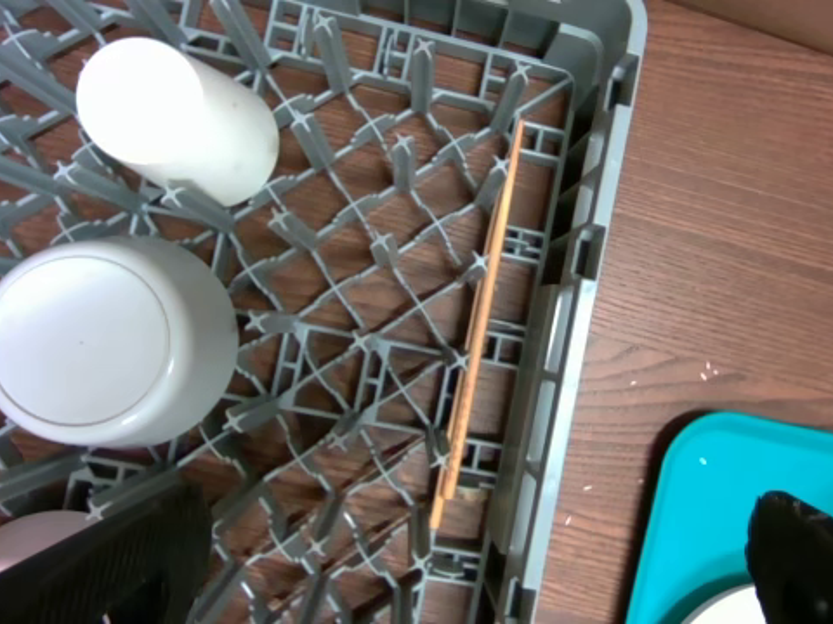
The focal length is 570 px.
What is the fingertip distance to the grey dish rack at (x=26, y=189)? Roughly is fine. 36cm.
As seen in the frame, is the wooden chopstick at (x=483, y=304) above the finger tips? Yes.
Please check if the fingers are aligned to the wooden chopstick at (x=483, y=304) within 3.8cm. No.
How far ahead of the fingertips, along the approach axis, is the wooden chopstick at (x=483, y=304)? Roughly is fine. 23cm.
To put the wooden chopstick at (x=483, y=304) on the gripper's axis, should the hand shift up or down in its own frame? Down.
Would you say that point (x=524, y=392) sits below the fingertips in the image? No.
